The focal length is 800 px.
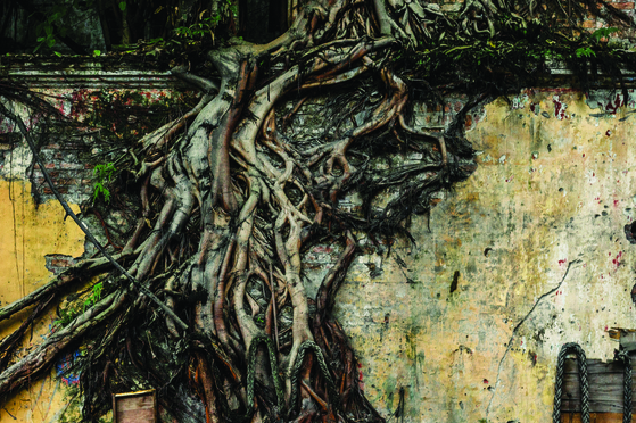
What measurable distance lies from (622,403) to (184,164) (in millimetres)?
3764

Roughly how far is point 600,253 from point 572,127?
3.20 ft

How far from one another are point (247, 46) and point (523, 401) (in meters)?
3.48

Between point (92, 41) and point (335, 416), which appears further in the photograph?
point (92, 41)

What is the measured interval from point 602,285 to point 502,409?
1199 mm

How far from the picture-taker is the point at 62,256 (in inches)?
242

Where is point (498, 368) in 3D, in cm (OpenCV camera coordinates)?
(136, 119, 598)

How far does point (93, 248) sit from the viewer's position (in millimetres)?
6149

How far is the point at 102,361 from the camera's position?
5.89m

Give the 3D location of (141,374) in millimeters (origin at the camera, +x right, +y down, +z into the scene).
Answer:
(-1326, 1227, 5895)

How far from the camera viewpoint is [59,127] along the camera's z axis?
6.29m

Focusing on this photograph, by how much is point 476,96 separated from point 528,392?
2.29 meters

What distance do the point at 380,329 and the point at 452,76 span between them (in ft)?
6.60

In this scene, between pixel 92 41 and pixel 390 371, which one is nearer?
pixel 390 371

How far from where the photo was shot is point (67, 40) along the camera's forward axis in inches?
282

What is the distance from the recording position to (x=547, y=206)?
6.11 meters

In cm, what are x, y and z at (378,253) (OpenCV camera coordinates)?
(46, 32, 611)

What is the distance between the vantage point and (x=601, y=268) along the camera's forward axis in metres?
6.04

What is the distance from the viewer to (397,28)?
6.31 meters

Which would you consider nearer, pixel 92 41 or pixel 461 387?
pixel 461 387

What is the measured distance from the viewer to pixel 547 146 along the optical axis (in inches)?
243
